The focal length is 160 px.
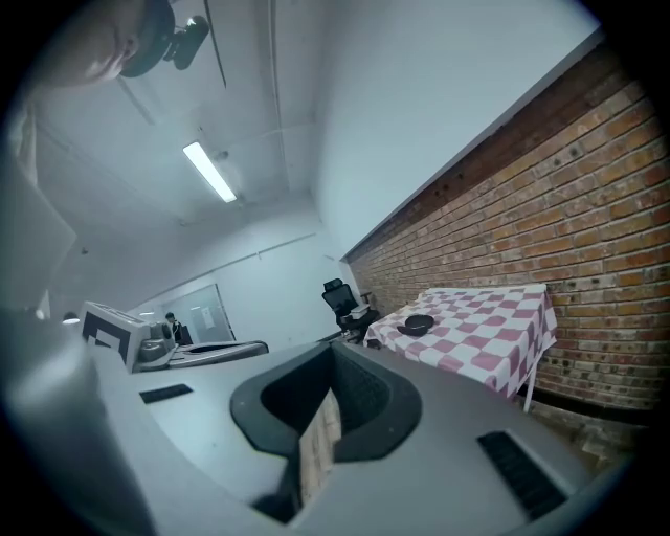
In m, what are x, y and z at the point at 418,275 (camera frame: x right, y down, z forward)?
(0.735, 0.087, 1.290)

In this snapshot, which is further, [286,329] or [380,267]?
[286,329]

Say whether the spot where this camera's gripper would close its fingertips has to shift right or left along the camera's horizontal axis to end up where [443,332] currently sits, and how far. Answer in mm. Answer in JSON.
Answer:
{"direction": "right", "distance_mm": 465}

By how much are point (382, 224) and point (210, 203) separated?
10.551ft

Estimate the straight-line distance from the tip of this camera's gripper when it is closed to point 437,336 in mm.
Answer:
671

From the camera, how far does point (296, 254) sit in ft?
10.289

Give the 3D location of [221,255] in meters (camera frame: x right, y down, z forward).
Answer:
(-2.346, -0.209, 2.869)

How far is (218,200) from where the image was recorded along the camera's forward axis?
8.419ft

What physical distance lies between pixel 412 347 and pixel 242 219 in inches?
142.29

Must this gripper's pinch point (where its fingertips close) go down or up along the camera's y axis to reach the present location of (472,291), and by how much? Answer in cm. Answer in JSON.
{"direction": "down", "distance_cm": 9.9}

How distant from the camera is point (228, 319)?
2.743 metres

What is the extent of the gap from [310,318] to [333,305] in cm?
76.4

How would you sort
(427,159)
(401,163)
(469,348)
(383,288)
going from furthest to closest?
(383,288) > (401,163) > (427,159) > (469,348)

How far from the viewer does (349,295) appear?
2.717 m

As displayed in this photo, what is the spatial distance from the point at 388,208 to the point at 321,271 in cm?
221.3

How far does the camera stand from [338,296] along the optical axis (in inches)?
104.51

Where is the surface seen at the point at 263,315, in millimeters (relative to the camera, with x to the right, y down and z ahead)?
(-1400, 977, 2877)

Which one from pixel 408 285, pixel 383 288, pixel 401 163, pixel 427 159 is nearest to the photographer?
pixel 427 159

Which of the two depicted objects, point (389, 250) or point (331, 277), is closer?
point (389, 250)

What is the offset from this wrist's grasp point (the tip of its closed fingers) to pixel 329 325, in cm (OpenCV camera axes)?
(-9.9, 113.3, 294.6)

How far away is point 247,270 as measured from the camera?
9.648 ft

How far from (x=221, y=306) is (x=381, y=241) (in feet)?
10.572

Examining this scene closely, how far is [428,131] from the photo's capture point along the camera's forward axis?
567 millimetres

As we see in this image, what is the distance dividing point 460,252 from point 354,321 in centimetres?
173.3

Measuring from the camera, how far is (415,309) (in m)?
0.936

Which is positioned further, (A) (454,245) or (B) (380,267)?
(B) (380,267)

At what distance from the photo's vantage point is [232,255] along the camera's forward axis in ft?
9.566
